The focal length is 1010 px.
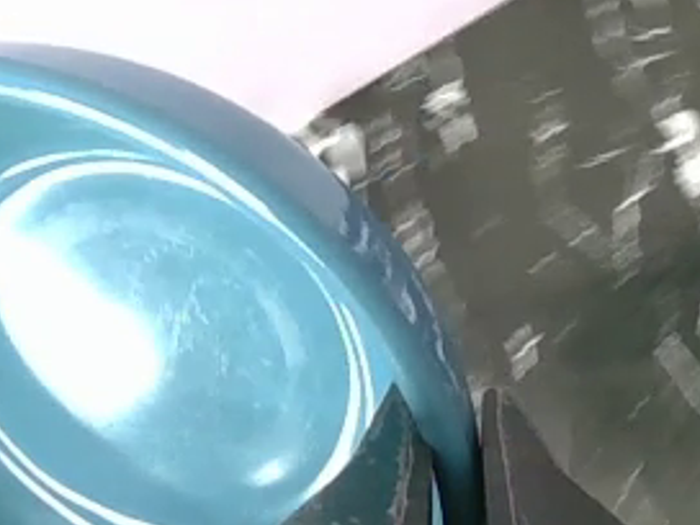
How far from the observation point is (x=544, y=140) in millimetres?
381

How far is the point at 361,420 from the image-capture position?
0.512ft

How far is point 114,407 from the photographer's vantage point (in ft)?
0.571

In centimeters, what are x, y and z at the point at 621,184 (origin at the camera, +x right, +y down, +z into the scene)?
(9.8, -2.8, 35.6)

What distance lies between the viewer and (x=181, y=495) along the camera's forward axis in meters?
0.178

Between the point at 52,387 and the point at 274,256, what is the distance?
5.1cm

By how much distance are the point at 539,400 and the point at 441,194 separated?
95mm

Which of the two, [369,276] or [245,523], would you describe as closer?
[369,276]

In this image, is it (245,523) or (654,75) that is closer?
(245,523)

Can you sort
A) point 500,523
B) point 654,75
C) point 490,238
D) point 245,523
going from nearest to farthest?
point 500,523 → point 245,523 → point 654,75 → point 490,238

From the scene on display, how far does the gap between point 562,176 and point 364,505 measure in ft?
0.974

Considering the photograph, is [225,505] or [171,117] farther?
[225,505]

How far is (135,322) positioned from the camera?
166 mm

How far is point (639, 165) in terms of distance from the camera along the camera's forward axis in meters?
0.351

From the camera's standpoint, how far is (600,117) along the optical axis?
361 millimetres

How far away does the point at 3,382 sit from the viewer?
6.90 inches

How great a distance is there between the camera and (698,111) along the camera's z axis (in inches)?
13.12

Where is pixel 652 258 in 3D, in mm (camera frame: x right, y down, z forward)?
(108, -1, 349)

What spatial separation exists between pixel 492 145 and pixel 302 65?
94 millimetres

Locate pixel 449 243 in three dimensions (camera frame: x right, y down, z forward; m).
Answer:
(0.042, -0.008, 0.419)

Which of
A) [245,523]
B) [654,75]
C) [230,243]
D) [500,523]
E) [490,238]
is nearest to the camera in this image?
[500,523]

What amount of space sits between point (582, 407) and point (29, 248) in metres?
0.258

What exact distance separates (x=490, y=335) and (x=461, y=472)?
0.290 m
